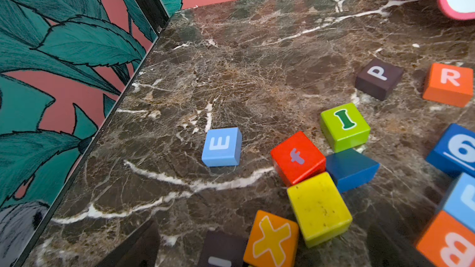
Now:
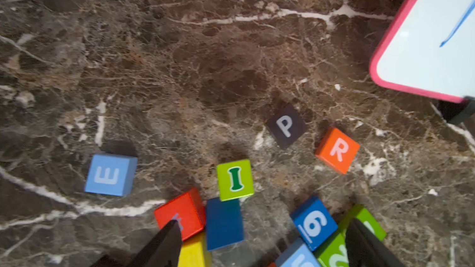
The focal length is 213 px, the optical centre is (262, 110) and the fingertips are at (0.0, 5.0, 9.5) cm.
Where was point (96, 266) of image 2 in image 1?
[212, 242]
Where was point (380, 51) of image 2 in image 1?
out of view
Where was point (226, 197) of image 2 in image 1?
[340, 142]
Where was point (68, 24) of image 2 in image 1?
[184, 67]
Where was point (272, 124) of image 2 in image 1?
[363, 75]
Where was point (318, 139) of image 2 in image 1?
[419, 85]
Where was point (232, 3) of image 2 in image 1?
[297, 26]
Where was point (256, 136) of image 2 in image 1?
[350, 97]
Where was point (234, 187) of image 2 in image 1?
[345, 126]
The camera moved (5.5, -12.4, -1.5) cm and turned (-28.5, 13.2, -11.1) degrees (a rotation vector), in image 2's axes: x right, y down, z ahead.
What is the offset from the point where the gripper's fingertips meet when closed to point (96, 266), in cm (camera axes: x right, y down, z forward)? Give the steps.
Match in image 1: (212, 242)
Lens distortion: small
Corrected for the turn = (212, 242) rotated by (28.5, -13.2, 11.1) degrees = (154, 112)
Disparity in y = 112 - 266 = -154 px
Pixels from centre = 112 - 110 = 2 px
Depth = (focal length × move down - pixels from centre × move ahead) / disparity = (213 × (-12.4) - 2 × (-1.5)) / (-154) = (-2641.2 - (-3)) / (-154) = -2638.2 / (-154) = 17.1 cm
Right of the camera ≈ -13.3 cm
Down from the camera ≈ 11.8 cm
Offset = (right, down, depth) - fingertips = (-13.3, 11.8, 17.1) - (0.0, 5.0, 9.5) = (-13.3, 6.8, 7.6) cm
Between the fingers? no
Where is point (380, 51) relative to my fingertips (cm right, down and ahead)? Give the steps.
Match in image 1: out of view, so can't triangulate
Depth ≈ 18.0 cm
Right of the camera ≈ 10.0 cm
Down from the camera ≈ -4.7 cm
Offset = (right, down, depth) - fingertips = (10.0, -4.7, 18.0) - (0.0, 5.0, 9.5) = (10.0, -9.7, 8.5) cm
Between the fingers? no
